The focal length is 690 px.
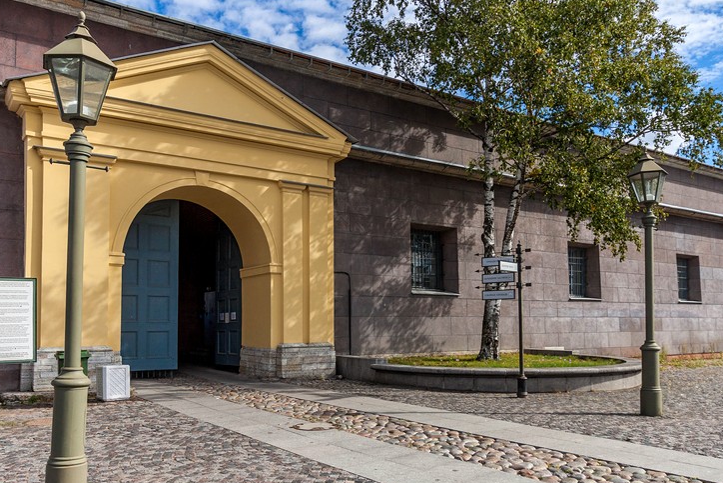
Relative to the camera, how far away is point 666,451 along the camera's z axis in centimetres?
759

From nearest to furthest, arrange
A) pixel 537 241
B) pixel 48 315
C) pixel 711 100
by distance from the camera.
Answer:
pixel 48 315 < pixel 711 100 < pixel 537 241

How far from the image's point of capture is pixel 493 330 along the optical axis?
49.4 ft

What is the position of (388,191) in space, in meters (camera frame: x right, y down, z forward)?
(0.67, -1.21, 16.61)

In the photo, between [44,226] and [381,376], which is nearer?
[44,226]

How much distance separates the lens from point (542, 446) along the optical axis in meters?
7.81

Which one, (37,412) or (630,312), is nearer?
(37,412)

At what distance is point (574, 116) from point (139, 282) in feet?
30.8

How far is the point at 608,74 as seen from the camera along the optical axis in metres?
13.3

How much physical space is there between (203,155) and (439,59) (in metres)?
5.27

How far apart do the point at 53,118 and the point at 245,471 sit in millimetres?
8051

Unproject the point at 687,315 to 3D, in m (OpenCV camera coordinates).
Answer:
(11.52, 2.61, 24.18)

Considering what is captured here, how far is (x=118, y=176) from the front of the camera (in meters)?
12.8

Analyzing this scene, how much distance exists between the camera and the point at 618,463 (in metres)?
6.98

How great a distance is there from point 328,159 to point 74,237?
1022cm

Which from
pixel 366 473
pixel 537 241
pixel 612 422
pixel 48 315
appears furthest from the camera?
pixel 537 241

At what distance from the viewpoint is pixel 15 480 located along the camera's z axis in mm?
6249

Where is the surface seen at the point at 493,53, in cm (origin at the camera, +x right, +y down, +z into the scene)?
(257, -365, 1328)

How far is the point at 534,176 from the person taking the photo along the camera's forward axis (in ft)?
46.7

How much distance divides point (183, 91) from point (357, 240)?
16.7ft

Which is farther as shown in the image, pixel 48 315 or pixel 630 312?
pixel 630 312

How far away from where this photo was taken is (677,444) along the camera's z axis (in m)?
8.00

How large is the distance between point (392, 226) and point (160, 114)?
6.14m
